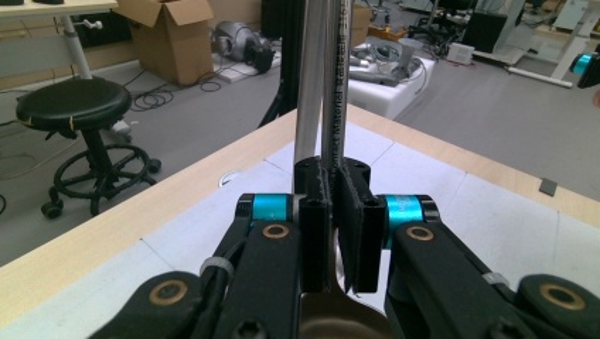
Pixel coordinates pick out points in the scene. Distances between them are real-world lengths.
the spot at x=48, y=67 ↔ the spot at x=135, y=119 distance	0.45 meters
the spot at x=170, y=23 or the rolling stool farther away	The spot at x=170, y=23
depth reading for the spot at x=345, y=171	0.10 meters
